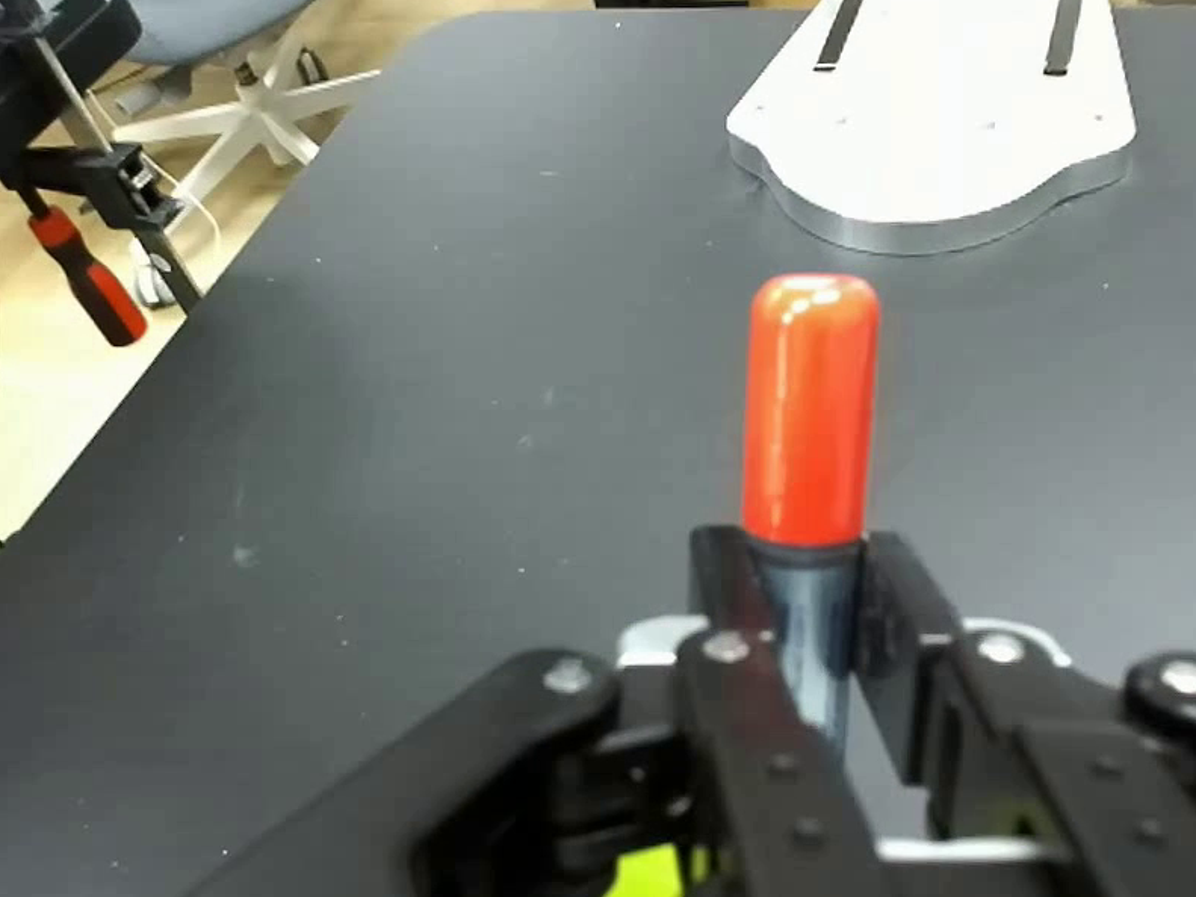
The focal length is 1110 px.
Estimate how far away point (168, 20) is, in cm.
154.0
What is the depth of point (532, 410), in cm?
48.4
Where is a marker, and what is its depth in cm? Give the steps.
Position in the image: (818, 313)
Opposite edges: (742, 505), (863, 512)
Apparent span = sqrt((863 - 742)^2 + (512 - 505)^2) = 121 px
Physical span ≈ 1.7 cm
Distance from the camera = focal length * physical span / apparent span = 1110 * 1.7 / 121 = 15.6 cm
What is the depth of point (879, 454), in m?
0.432
